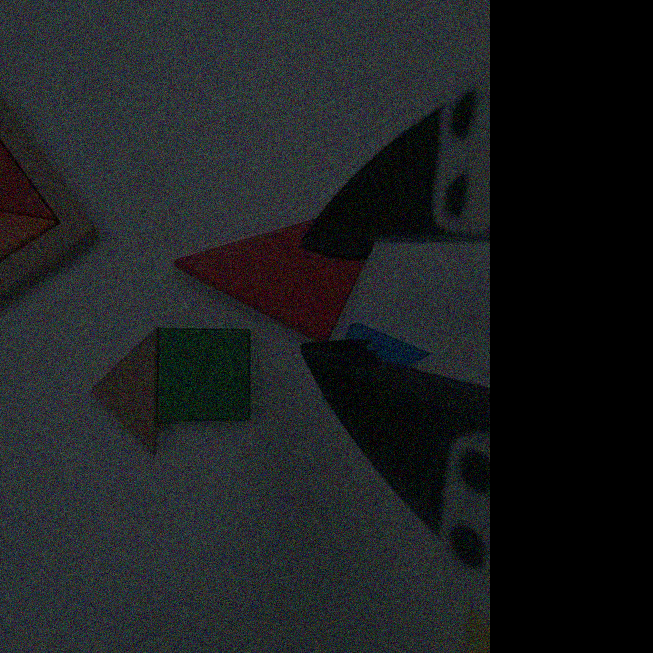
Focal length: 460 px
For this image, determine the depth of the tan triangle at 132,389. approximately 0.174 meters
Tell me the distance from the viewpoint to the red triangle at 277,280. approximately 0.185 meters
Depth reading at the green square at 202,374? approximately 0.177 meters
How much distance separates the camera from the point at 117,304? approximately 0.183 meters
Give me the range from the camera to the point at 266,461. approximately 0.184 meters
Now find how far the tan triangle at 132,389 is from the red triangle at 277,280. approximately 0.071 meters
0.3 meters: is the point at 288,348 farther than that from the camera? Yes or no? no
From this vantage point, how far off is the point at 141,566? approximately 0.174 meters
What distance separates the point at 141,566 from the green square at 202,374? approximately 0.075 meters
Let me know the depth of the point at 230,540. approximately 0.179 meters
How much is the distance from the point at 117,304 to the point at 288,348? approximately 0.071 meters
